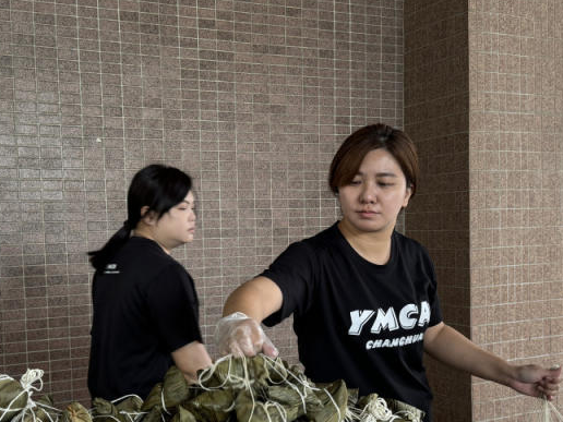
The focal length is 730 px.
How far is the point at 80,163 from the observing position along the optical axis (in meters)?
3.25

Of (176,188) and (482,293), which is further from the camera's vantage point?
(482,293)

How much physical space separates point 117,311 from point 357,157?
0.87m

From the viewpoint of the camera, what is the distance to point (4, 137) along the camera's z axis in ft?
10.2

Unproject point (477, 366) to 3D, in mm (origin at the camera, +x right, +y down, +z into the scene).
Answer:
(530, 426, 2008)

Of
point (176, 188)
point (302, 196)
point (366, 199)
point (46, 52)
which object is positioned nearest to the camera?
point (366, 199)

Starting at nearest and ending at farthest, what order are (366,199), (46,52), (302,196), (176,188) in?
(366,199), (176,188), (46,52), (302,196)

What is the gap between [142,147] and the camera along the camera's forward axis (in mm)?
3391

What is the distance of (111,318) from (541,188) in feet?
8.28

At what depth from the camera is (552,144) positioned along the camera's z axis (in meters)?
3.89

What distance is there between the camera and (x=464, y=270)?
362 cm

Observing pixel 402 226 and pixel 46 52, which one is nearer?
pixel 46 52

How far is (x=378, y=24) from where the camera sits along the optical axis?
3.99 m

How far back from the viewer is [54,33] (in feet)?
10.5

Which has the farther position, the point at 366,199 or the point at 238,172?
the point at 238,172

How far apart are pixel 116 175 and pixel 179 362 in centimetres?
140

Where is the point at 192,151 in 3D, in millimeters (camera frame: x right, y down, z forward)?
(-429, -285, 3510)

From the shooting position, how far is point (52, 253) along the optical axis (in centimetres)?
318

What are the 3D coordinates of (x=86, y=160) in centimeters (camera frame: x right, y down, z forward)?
(-88, -23, 327)

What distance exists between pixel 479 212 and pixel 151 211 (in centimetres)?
192

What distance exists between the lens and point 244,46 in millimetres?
3638

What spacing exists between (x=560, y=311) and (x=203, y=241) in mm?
1899

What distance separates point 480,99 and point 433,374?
1.39 meters
